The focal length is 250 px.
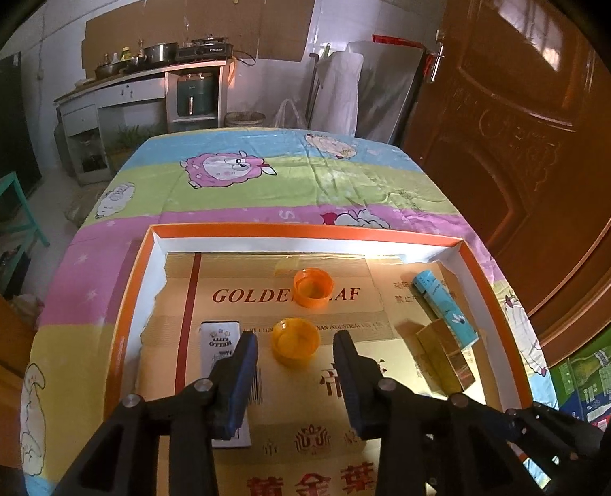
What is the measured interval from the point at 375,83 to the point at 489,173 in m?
1.14

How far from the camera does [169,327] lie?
0.481ft

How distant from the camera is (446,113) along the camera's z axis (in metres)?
0.68

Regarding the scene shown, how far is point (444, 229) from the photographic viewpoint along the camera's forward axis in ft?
0.98

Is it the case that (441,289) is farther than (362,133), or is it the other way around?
(362,133)

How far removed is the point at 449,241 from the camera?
227mm

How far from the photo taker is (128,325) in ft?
0.40

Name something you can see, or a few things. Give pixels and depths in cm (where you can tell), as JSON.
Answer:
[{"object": "teal lighter", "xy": [444, 308], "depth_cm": 18.3}, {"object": "kitchen counter", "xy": [138, 79]}, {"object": "yellow-orange cap", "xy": [295, 342], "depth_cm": 14.8}, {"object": "gold box", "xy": [445, 357], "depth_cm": 14.4}, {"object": "orange-rimmed cardboard tray", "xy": [300, 230], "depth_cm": 19.7}, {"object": "wooden door", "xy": [523, 112]}]

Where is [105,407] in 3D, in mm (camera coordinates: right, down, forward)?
(-104, 79, 76)

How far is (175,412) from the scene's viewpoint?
59mm

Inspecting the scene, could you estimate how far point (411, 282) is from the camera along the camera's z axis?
0.701ft

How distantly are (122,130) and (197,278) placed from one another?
186.8cm

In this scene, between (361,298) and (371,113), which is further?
(371,113)

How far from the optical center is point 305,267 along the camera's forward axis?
205 mm

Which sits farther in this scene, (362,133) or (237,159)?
(362,133)

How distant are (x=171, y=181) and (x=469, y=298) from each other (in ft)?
1.20

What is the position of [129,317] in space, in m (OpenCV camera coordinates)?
(-0.112, 0.042, 0.125)

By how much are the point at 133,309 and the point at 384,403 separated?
0.15 metres
